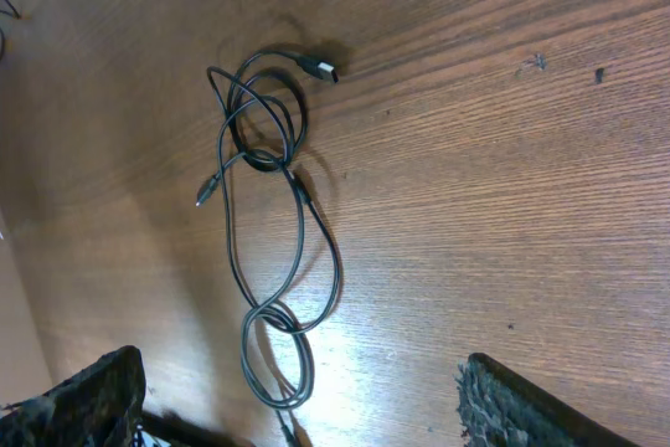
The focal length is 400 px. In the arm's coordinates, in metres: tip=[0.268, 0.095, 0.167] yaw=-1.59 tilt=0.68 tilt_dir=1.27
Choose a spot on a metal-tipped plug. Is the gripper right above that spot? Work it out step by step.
Metal-tipped plug: at (206, 190)
Going straight down, the gripper lands at: (498, 223)
Gap right in the picture ≈ -0.258 m
Gap up in the picture ≈ -0.009 m, ignoring height (the point only appears above the landing spot because of the viewpoint)
Picture right, in the arm's axes = (cos(yaw), sin(yaw)) = (cos(-1.59), sin(-1.59)) = (-0.019, -1.000)
Picture up, in the arm's axes = (-sin(yaw), cos(yaw)) = (1.000, -0.019)
Move = gap right × picture right + gap up × picture up = -0.258 × (-0.019, -1.000) + (-0.009) × (1.000, -0.019) = (-0.004, 0.258) m
New position = tip + move = (0.268, 0.095) + (-0.004, 0.258) = (0.264, 0.353) m
Length of the move = √((-0.004)² + 0.258²) = 0.258 m
Lined up (within 0.02 m)? 0.258 ≥ 0.02, so no
